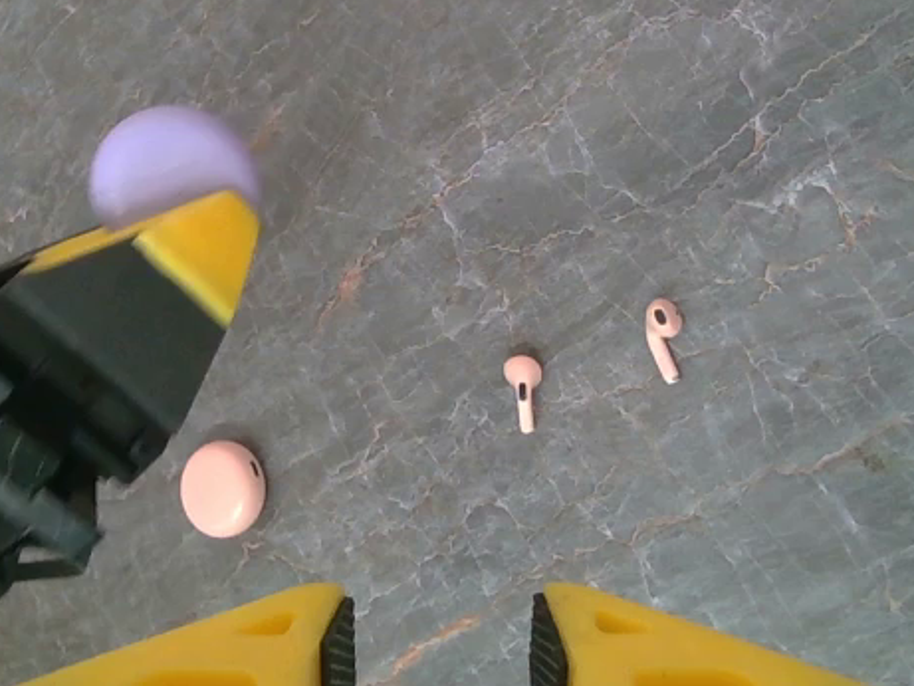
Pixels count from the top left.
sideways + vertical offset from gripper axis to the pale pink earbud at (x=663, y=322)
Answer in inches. The alignment correction needed for the pale pink earbud at (x=663, y=322) in the gripper frame is 3.4 inches right and 2.3 inches down.
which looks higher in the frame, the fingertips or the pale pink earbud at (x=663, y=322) The pale pink earbud at (x=663, y=322) is higher in the frame.
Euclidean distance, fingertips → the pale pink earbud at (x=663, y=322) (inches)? Measured at the fingertips, my distance to the pale pink earbud at (x=663, y=322) is 9.0 inches.
